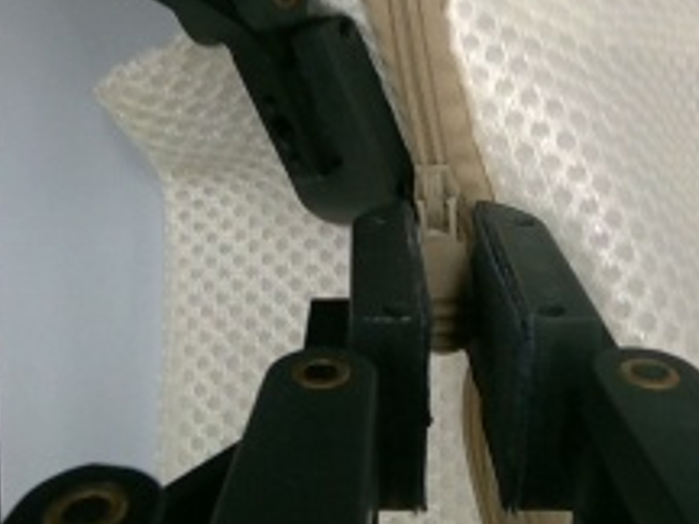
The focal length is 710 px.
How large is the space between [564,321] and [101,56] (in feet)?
0.421

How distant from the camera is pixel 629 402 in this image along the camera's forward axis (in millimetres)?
62

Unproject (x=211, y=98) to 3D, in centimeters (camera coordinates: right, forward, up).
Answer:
(-2.7, 13.7, 3.2)

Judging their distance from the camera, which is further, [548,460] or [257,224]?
[257,224]

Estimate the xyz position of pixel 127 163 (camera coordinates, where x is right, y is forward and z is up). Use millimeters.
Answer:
(-48, 156, 22)

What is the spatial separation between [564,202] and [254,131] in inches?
2.76

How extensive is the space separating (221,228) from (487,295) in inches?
3.23

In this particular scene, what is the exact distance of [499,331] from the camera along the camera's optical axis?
79mm

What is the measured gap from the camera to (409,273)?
82 mm

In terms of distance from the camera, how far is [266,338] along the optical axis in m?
0.145

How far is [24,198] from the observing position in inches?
6.18

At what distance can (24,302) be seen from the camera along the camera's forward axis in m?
0.155

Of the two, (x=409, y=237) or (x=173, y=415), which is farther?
(x=173, y=415)

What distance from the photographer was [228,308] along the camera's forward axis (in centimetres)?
15.2

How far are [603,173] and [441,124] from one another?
0.078 ft

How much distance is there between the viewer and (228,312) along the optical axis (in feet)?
0.497

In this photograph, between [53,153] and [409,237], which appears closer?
[409,237]

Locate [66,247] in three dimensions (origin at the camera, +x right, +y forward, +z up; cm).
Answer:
(-6.1, 15.5, 0.3)

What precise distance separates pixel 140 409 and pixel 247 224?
44 millimetres

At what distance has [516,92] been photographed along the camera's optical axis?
0.092 metres
